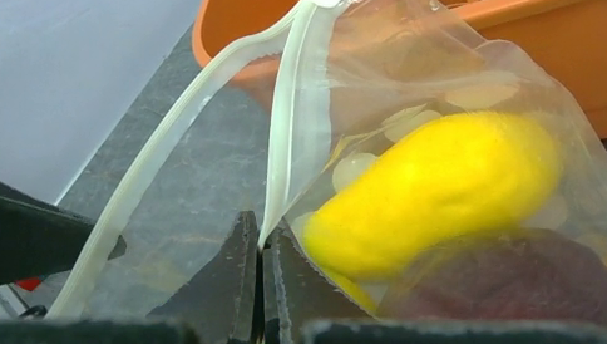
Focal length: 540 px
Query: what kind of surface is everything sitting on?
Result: a grey, mottled surface
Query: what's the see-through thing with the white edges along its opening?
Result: a clear bag
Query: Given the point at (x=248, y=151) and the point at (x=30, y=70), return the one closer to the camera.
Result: point at (x=248, y=151)
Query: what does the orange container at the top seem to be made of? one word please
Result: plastic
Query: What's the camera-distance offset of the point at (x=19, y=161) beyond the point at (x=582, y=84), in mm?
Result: 391
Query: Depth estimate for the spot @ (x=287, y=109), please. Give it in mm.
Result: 145
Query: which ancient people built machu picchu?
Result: the inca
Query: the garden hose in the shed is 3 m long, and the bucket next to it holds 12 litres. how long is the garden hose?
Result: the garden hose is 3 m long.
